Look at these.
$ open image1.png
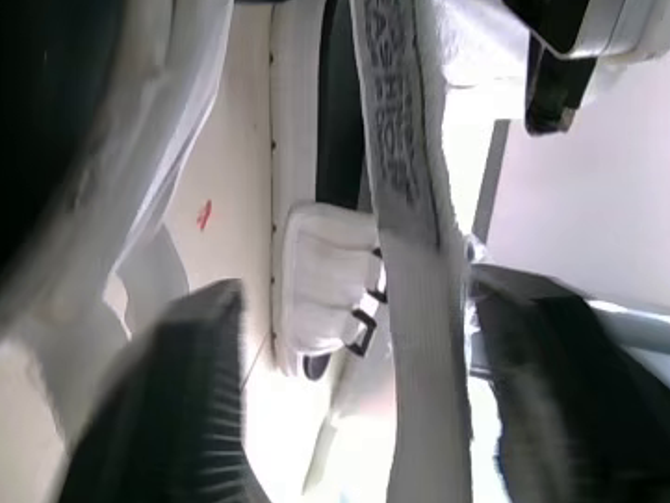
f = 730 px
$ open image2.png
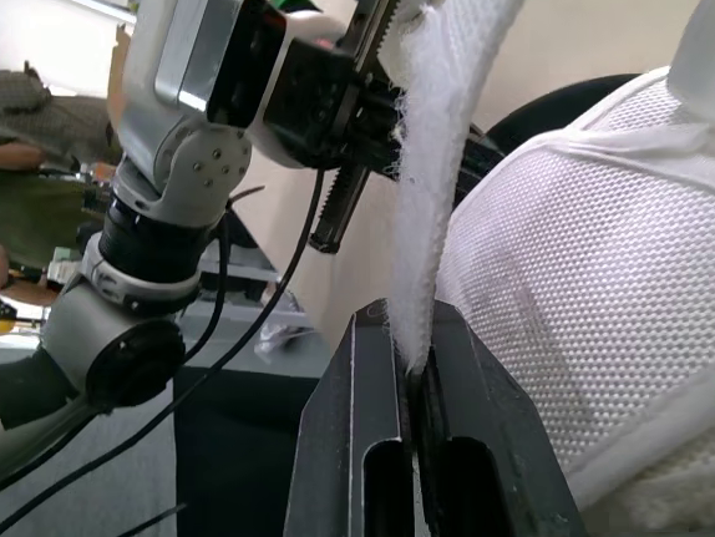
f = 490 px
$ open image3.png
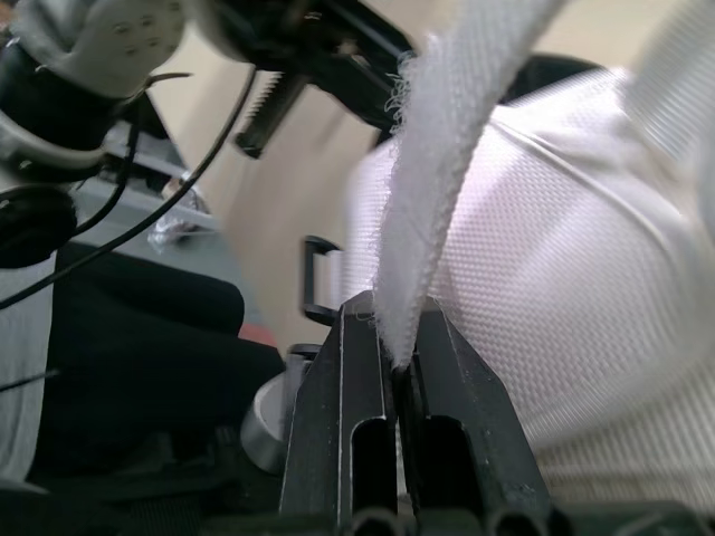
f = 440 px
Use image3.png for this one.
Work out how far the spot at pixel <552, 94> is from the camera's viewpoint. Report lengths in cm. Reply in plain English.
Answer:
Around 11.8cm.
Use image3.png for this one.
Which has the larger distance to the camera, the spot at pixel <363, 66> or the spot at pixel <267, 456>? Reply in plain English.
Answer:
The spot at pixel <267, 456> is deeper.
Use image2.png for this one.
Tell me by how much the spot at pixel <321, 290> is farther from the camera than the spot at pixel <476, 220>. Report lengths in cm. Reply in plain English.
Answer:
I'd say 18.5cm.
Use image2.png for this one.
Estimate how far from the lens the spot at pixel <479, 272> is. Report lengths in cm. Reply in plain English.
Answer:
It's 12.1cm away.
